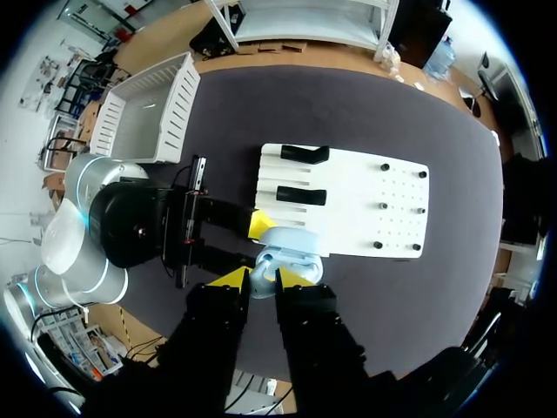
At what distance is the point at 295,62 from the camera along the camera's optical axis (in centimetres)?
104.6

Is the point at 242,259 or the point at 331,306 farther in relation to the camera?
the point at 242,259

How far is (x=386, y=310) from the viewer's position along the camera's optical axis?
24.0 centimetres

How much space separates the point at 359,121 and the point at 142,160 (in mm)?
377

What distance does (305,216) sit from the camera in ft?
0.89

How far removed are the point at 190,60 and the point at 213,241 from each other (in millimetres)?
367

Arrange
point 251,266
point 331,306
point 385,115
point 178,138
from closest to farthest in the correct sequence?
point 331,306 < point 251,266 < point 385,115 < point 178,138

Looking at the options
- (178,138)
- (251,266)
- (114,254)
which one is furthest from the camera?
(178,138)

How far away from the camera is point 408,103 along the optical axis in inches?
9.41

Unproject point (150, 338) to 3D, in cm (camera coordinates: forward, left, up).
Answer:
(115.6, 115.5, -132.8)

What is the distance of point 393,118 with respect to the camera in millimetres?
248

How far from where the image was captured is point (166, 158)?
0.28 metres

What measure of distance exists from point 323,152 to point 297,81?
16.7cm

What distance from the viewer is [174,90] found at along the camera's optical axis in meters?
0.25

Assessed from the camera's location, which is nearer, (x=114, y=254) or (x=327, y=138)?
(x=114, y=254)

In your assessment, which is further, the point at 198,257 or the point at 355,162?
the point at 355,162

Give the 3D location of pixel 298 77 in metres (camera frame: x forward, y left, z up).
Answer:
(0.285, -0.057, 0.238)

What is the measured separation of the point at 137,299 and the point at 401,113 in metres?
0.74

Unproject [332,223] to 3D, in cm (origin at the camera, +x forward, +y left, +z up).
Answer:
(26.2, -9.5, -3.0)

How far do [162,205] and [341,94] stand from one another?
32.3cm

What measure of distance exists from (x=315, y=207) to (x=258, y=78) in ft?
0.88

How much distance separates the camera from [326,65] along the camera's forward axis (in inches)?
39.28

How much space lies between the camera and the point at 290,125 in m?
0.28
